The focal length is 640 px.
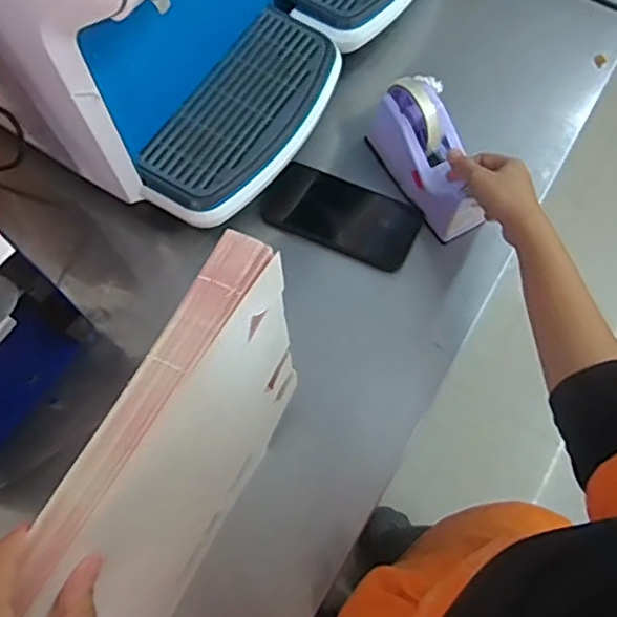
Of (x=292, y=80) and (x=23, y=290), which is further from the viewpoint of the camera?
(x=292, y=80)

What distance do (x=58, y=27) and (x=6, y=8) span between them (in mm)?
34

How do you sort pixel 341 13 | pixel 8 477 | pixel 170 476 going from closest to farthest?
pixel 170 476
pixel 8 477
pixel 341 13

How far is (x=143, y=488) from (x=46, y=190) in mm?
429

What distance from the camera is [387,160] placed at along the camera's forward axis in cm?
73.1

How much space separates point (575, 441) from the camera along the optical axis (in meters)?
0.508

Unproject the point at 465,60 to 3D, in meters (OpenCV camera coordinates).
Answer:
(0.200, -0.316, 0.819)

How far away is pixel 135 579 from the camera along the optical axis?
0.498m

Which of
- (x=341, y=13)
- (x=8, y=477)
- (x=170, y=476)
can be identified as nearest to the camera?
(x=170, y=476)

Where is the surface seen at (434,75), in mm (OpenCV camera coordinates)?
(158, -293, 807)

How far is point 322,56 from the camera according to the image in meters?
0.702

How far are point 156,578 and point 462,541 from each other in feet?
0.848

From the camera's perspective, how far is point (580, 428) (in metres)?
0.507

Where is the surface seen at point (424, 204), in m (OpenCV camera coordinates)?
(0.126, -0.114, 0.702)

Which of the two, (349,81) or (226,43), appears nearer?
(226,43)

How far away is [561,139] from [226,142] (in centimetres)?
40.3

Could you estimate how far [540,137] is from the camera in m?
0.777

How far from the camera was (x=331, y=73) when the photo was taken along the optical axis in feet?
2.304

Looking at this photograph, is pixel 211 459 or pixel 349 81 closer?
pixel 211 459

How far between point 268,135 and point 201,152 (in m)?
0.070

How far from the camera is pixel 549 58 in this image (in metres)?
0.812

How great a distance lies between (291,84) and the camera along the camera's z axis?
689mm

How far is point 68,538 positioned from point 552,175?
657mm
